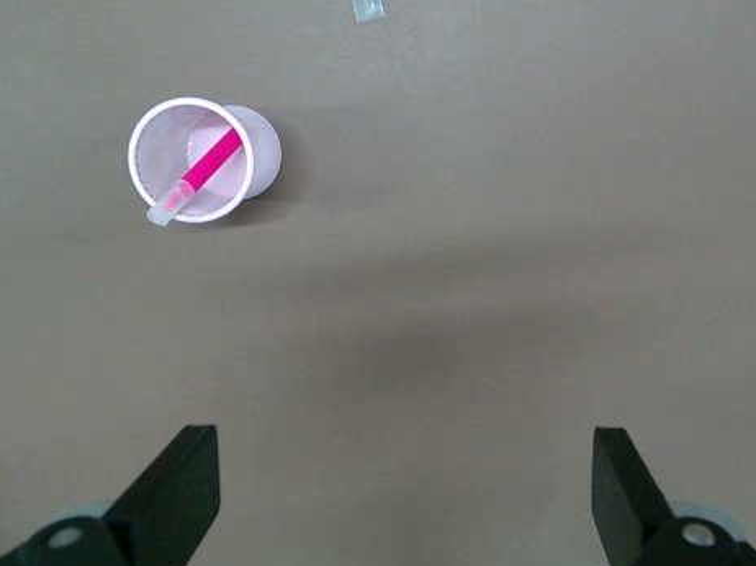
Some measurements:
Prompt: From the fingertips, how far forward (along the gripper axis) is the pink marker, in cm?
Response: 33.8

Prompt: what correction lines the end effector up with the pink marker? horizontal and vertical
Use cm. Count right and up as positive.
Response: -16.6, +7.4

